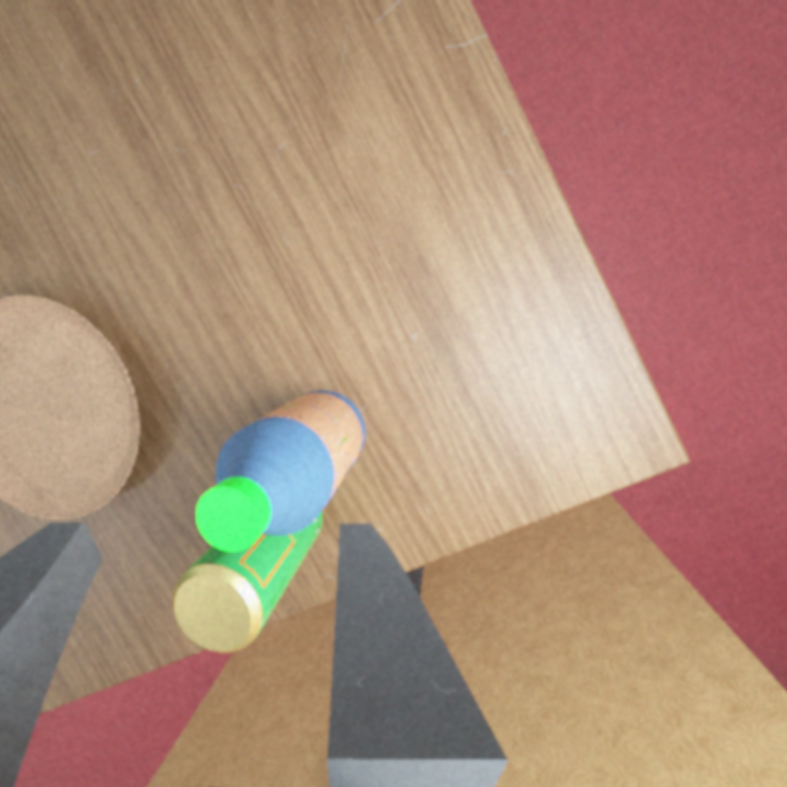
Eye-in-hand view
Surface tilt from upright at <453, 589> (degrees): 0
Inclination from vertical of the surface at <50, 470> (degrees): 90
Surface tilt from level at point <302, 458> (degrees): 60
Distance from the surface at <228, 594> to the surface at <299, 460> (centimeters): 8.4
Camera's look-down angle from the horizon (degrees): 79
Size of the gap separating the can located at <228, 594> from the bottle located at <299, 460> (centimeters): 1.7
